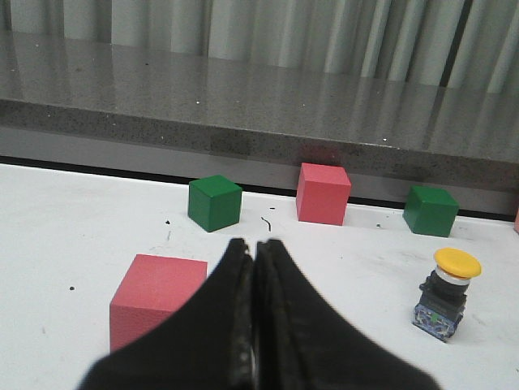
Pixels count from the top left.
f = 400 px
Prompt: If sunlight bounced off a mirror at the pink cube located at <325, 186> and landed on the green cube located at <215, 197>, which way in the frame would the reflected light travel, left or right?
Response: left

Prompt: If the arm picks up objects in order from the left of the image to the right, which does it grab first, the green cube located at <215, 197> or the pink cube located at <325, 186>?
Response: the green cube

